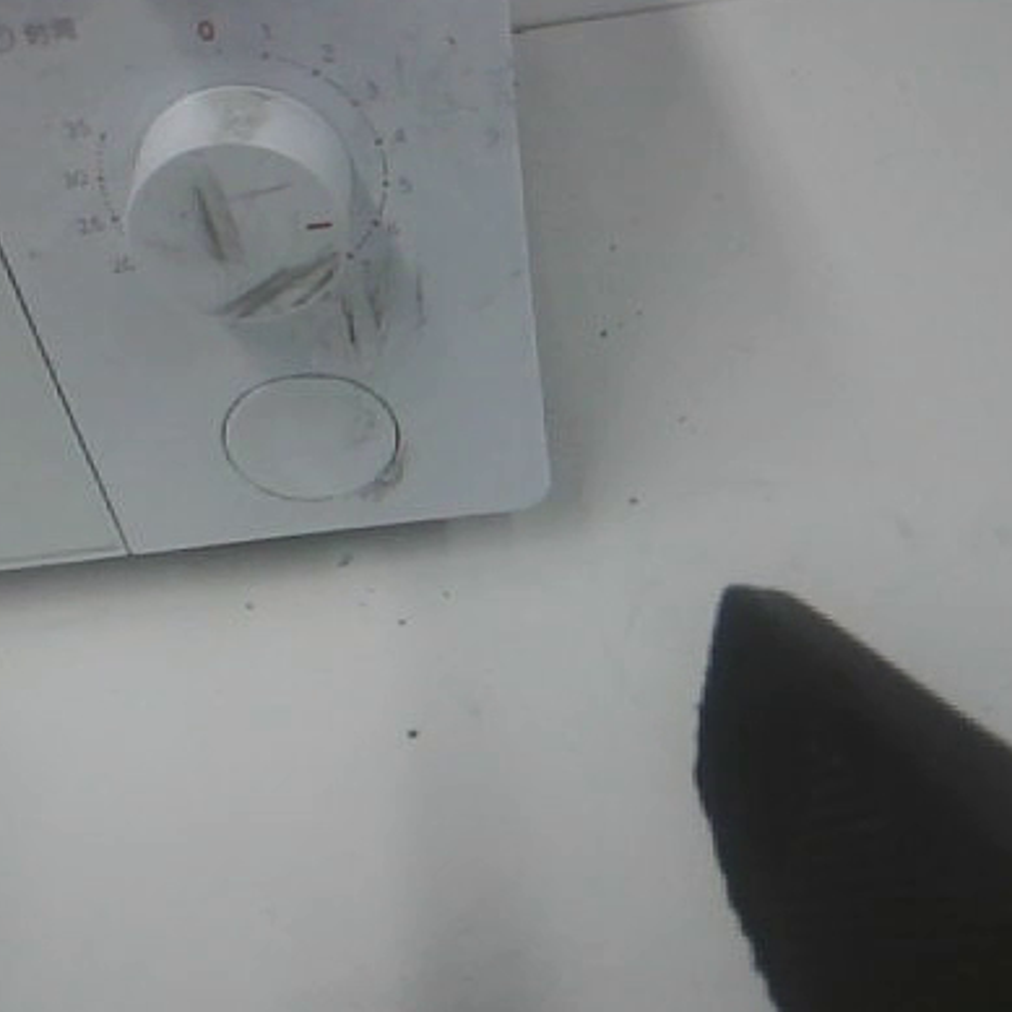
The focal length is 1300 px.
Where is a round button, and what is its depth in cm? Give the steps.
Pixel: (313, 438)
Edge pixels: (225, 438), (399, 438)
Span in the image = 399 - 225 = 174 px
Real span ≈ 3.5 cm
Distance from the camera = focal length · real span / span in the image = 1300 · 3.5 / 174 = 26.1 cm
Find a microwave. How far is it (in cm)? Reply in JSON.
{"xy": [11, 152], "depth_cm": 21.9}
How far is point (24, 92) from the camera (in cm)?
21.2
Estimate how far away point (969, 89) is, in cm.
40.1
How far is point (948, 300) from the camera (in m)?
0.328
